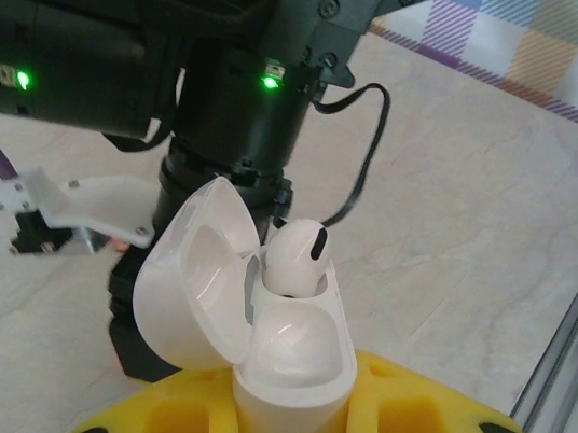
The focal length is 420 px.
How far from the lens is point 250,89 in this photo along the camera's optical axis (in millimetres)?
163

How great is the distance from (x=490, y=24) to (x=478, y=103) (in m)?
0.187

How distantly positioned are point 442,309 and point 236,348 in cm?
36.8

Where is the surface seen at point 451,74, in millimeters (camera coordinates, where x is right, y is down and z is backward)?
(280, -244, -729)

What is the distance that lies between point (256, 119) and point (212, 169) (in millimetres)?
31

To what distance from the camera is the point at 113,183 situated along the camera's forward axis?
237mm

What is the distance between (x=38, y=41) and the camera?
136 mm

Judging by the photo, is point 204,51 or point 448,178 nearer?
point 204,51

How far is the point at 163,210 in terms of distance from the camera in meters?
0.200

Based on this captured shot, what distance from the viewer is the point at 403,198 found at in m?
0.499

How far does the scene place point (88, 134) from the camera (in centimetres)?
53.7

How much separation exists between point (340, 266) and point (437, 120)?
32.6 centimetres

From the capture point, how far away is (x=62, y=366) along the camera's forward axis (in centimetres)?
33.0

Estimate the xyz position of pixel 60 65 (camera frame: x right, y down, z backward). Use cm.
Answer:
(-7.7, -5.1, -14.1)

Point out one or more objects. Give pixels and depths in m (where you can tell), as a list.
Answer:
- lid (191, 277)
- white charging case (291, 363): 0.072 m
- seated earbud (296, 261): 0.095 m

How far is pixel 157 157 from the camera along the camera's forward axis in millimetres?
514

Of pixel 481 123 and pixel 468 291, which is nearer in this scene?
pixel 468 291
